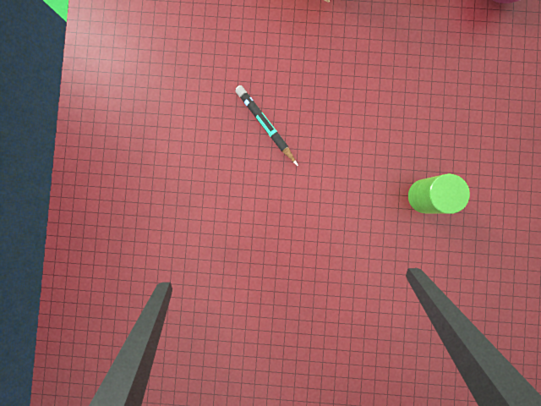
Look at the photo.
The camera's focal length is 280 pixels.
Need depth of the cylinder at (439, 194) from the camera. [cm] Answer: 27.4 cm
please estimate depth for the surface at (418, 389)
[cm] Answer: 31.3 cm
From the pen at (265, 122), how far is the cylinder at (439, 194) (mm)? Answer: 192 mm
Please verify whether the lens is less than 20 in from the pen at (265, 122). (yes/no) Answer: yes
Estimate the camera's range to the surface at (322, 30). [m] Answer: 0.326 m
